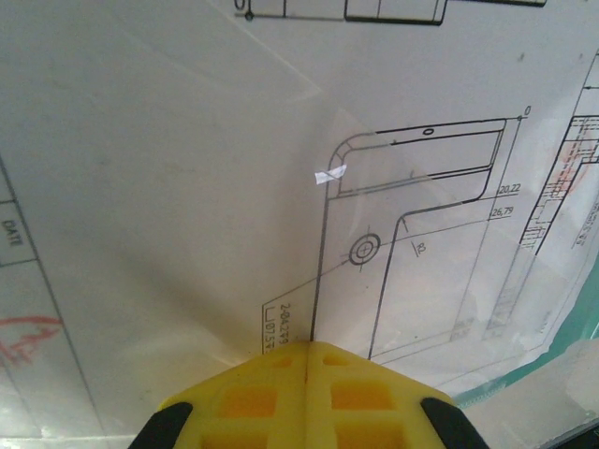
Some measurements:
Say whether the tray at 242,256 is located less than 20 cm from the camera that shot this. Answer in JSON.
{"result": null}
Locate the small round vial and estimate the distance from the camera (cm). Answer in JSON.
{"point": null, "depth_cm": null}
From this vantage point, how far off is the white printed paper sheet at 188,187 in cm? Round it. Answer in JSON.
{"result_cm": 7}
